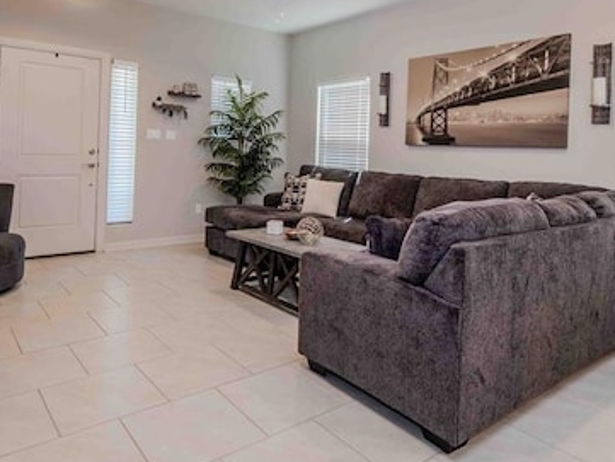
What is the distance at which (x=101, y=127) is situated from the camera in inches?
191

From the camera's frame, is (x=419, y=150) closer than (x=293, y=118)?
Yes

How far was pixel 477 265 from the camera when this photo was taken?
2006mm

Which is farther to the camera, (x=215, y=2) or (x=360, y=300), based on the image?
(x=215, y=2)

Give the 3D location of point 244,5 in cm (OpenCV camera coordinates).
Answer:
(-69, -243, 512)

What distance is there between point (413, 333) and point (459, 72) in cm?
332

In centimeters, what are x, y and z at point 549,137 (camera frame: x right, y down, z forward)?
(187, -76, 425)

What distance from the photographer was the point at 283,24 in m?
5.92

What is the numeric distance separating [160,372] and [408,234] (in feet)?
4.66

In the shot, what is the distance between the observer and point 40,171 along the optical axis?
4488 millimetres

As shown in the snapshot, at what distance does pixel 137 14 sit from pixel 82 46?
743mm

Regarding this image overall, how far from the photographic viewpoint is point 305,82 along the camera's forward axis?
247 inches

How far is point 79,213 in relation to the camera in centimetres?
484

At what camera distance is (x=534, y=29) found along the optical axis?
427cm

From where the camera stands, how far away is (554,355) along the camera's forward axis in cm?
258

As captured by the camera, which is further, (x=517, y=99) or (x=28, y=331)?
(x=517, y=99)

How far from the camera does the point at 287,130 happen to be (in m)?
6.57

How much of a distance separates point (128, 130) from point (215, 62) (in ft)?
4.63

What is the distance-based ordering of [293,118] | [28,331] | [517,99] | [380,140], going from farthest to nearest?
[293,118] > [380,140] > [517,99] > [28,331]

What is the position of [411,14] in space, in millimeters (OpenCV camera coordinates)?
(1004, -2177, 5044)

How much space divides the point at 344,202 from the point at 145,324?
2.79 meters

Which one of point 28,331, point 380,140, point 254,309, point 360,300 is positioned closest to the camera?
point 360,300

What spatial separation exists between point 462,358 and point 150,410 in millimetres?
1318
